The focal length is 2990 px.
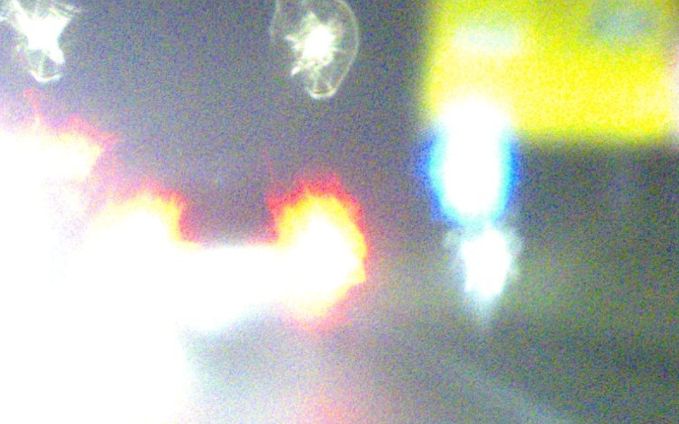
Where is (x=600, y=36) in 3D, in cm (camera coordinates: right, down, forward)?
(357, -239, 4080)

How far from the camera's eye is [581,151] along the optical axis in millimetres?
40784

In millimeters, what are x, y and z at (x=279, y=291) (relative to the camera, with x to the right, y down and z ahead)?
(-424, 564, 21336)

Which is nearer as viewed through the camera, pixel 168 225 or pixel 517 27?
pixel 168 225

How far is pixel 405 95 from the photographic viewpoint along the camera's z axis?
40740 millimetres

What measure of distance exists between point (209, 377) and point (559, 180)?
2005cm

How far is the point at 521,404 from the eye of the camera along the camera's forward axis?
40790mm

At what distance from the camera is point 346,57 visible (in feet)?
134

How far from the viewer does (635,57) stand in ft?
134

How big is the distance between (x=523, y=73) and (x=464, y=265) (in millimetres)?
2726

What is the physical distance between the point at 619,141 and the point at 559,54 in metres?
1.44

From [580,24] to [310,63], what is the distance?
3727 mm

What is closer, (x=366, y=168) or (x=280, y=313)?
(x=280, y=313)

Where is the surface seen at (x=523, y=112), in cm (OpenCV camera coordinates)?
(251, -135, 4074)

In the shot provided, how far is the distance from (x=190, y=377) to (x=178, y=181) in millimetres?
1396

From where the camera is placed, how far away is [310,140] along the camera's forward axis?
4074 centimetres

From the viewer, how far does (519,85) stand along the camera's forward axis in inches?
1603

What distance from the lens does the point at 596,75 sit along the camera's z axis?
134 ft

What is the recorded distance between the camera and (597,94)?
40.8 meters

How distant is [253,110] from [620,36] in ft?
16.7
